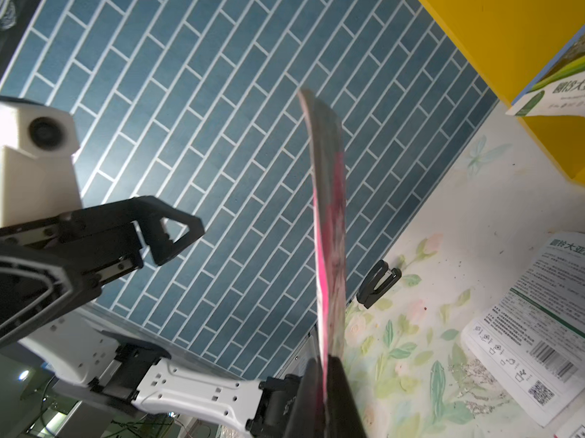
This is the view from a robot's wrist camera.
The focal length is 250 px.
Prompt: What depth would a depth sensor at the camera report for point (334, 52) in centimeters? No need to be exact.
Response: 55 centimeters or so.

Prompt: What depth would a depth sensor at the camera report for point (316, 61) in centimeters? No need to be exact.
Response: 56 centimeters or so.

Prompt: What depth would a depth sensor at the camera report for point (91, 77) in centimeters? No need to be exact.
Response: 54 centimeters or so.

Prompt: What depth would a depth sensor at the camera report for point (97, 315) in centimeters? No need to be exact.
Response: 62 centimeters or so.

